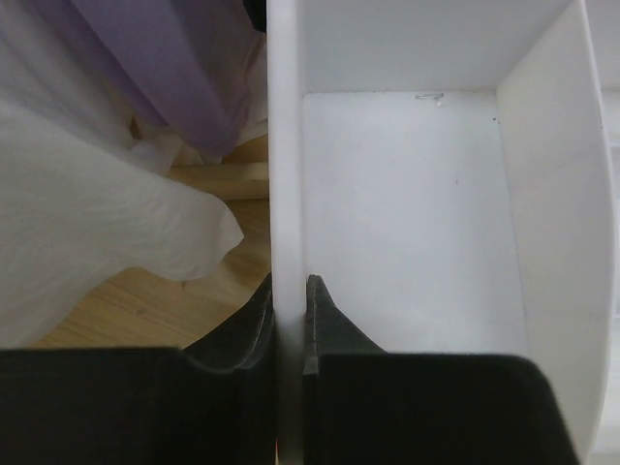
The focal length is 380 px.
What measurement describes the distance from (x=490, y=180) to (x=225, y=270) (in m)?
0.24

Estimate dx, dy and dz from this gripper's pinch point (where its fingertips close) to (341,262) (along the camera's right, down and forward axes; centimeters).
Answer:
(2.3, -0.5, 6.6)

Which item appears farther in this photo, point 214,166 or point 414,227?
point 214,166

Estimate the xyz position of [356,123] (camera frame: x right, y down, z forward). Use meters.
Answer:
(0.027, -0.068, 0.226)

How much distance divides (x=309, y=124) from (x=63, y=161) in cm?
13.8

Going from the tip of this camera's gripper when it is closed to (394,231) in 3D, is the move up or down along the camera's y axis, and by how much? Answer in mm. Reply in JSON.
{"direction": "up", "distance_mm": 22}

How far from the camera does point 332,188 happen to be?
0.724 ft

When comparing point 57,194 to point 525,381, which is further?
point 57,194

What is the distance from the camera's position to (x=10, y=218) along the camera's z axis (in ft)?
0.44

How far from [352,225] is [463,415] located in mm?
189

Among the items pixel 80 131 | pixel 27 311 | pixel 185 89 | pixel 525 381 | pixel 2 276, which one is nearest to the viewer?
pixel 525 381

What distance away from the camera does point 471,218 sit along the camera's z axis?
0.22 metres

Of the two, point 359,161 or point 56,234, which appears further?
point 359,161

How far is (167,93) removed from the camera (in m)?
0.20

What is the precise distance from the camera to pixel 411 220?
0.719 ft

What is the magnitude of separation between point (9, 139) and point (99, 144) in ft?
0.10

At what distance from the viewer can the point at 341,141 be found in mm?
224

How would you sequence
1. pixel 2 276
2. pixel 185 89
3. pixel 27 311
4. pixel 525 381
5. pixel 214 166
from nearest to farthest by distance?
pixel 525 381 < pixel 2 276 < pixel 27 311 < pixel 185 89 < pixel 214 166

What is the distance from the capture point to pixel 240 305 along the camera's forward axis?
1.170 ft

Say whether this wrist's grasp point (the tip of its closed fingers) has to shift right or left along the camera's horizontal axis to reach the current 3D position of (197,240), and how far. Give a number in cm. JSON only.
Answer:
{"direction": "left", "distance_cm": 5.7}

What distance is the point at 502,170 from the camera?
8.82 inches

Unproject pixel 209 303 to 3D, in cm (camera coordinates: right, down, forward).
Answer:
(-9.7, 6.3, 35.7)

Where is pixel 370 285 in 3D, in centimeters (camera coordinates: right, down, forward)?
(3.3, 2.7, 21.4)

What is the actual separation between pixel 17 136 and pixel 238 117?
183 mm

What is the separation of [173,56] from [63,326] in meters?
0.29

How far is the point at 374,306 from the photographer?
21.2 cm

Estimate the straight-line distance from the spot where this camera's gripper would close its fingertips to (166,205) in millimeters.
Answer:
71
